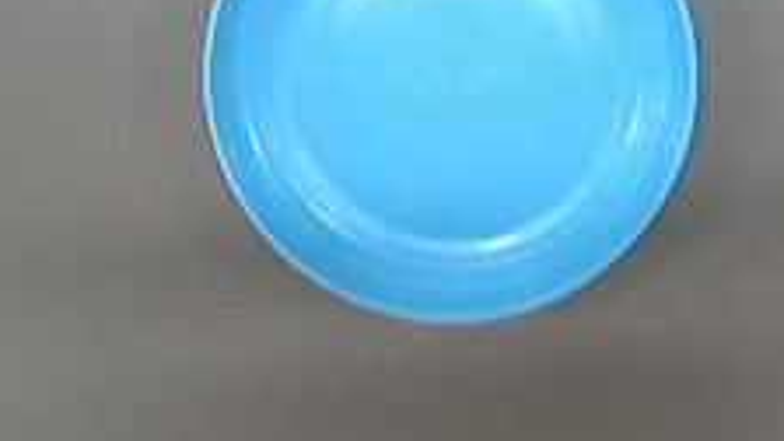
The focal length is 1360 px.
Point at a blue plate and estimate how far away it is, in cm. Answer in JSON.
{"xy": [449, 82], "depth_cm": 56.3}
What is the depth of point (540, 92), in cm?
56.2
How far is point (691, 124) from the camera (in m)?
0.543
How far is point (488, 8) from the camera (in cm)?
56.0
